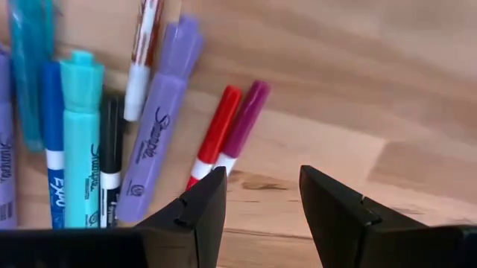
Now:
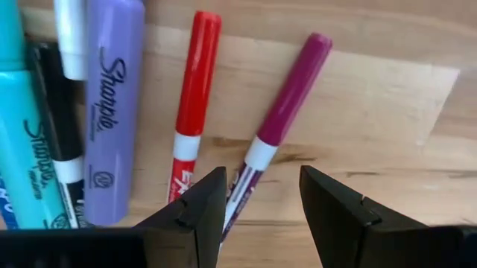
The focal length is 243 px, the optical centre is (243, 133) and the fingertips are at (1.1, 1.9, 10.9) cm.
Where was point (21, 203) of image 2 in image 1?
[74, 201]
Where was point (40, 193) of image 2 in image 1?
[88, 194]
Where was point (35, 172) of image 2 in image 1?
[89, 179]
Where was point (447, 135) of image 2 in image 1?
[380, 182]
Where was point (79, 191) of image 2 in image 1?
[113, 196]
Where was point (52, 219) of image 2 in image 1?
[91, 214]
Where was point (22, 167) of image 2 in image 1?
[83, 175]
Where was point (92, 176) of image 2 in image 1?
[131, 187]
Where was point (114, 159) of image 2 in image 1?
[147, 177]
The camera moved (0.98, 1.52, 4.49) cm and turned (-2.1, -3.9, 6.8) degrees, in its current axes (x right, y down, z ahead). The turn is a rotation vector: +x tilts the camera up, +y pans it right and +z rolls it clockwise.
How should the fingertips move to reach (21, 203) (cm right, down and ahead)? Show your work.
Match in image 1: (74, 201)
Lens distortion: small
With the camera's turn undone = (74, 201) rotated by (2.1, 3.9, -6.8) degrees = (107, 206)
Disparity in x = 107 − 21 = 86 px
Pixels from centre = 107 − 243 = -136 px
Depth = (focal length × move right − pixels from centre × move ahead) / disparity = (243 × 0.98 − (-136) × 4.49) / 86 = (238.14 − (-610.64)) / 86 = 848.78 / 86 = 9.9 cm
Right of the camera = (x − centre x) × depth / focal length = (21 − 243) × 9.9 / 243 = -9.0 cm
Down from the camera = (y − centre y) × depth / focal length = (203 − 133) × 9.9 / 243 = 2.9 cm
Offset = (right, down, depth) − fingertips = (-9.0, 2.9, 9.9) − (1.1, 1.9, 10.9) = (-10.1, 1.0, -1.0) cm
Between the fingers? no
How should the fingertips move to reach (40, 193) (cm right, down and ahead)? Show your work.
Match in image 1: (88, 194)
Lens distortion: small
With the camera's turn undone = (88, 194) rotated by (2.1, 3.9, -6.8) degrees = (119, 199)
Disparity in x = 119 − 40 = 79 px
Pixels from centre = 119 − 243 = -124 px
Depth = (focal length × move right − pixels from centre × move ahead) / disparity = (243 × 0.98 − (-124) × 4.49) / 79 = (238.14 − (-556.76)) / 79 = 794.9 / 79 = 10.1 cm
Right of the camera ≈ -8.6 cm
Down from the camera ≈ 2.5 cm
Offset = (right, down, depth) − fingertips = (-8.6, 2.5, 10.1) − (1.1, 1.9, 10.9) = (-9.7, 0.6, -0.8) cm
Between the fingers? no
